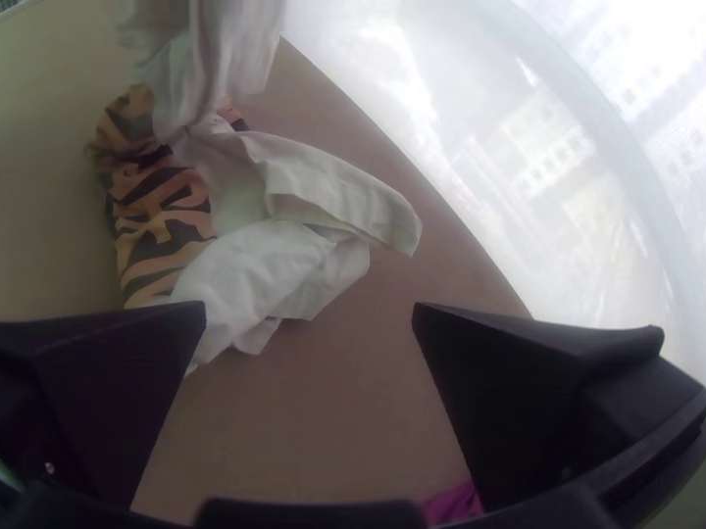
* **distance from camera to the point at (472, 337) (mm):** 77
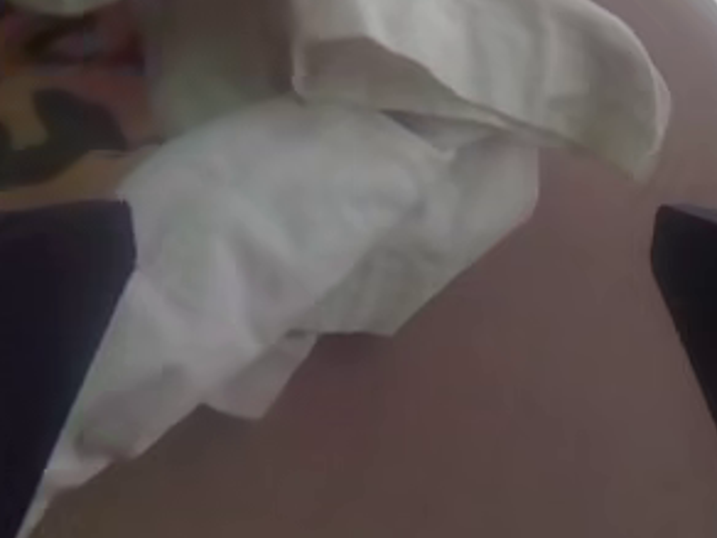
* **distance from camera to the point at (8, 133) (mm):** 258
